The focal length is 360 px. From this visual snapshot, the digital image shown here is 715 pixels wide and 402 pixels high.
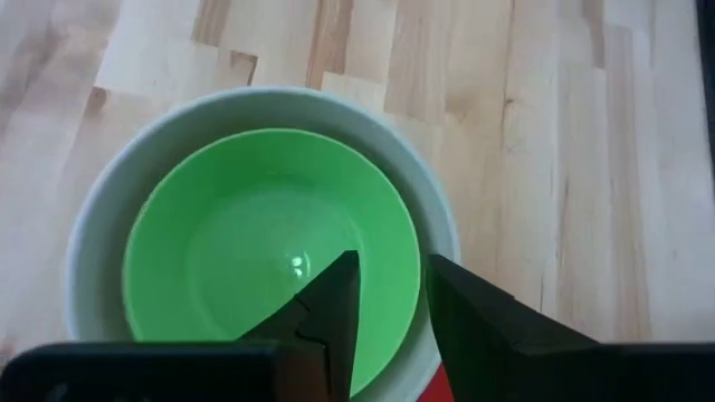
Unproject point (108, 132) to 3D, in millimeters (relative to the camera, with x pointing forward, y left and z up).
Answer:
(206, 145, 42)

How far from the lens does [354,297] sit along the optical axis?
8.6cm

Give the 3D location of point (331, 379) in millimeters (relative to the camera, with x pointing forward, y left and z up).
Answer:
(64, 5, -31)

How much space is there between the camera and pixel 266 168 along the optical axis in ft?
0.580

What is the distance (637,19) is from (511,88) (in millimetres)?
160

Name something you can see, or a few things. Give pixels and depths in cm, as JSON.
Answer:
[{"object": "green bowl", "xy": [263, 246], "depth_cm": 18.8}, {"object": "pale grey-white bowl", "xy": [95, 212], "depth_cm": 12.9}]

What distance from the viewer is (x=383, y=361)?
15.0cm

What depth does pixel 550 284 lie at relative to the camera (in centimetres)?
24.7

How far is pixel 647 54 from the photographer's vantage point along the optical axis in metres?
0.310

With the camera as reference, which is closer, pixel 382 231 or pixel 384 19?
pixel 382 231

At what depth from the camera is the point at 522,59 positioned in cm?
27.8

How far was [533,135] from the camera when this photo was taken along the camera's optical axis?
266 mm

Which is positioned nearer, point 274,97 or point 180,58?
point 274,97

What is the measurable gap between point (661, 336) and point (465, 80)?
0.231m

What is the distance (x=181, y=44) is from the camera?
0.737 feet

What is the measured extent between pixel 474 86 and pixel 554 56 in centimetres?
8.2

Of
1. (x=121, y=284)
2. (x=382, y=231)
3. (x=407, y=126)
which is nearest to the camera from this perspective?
(x=121, y=284)

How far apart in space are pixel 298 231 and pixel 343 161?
0.156 ft
